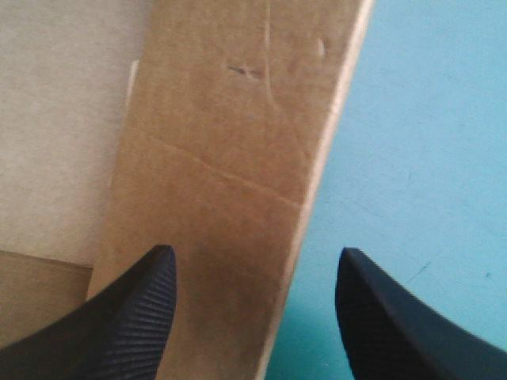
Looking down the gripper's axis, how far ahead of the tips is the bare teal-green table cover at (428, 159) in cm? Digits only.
10.0
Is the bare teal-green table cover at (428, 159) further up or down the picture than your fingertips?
up
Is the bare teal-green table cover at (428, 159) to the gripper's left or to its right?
right
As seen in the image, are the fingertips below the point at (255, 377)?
no
